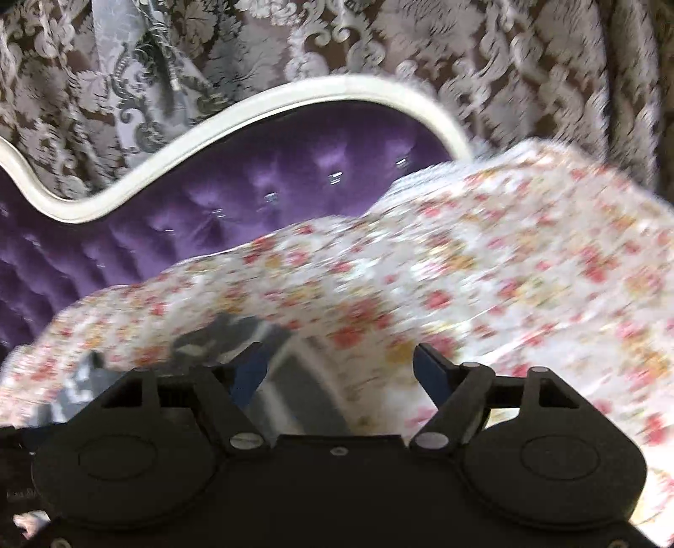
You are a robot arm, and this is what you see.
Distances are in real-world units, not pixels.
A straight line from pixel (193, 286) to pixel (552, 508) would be 16.3 inches long.
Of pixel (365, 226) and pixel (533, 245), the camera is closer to pixel (533, 245).
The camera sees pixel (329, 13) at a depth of 12.9 inches.
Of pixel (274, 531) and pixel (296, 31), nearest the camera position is pixel (274, 531).
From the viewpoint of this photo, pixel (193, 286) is 14.9 inches away.
